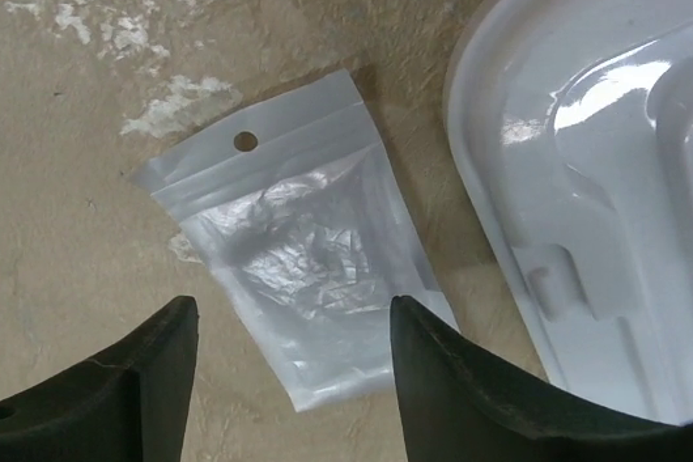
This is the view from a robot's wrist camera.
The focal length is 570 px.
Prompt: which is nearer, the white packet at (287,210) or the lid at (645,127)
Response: The closer one is the lid.

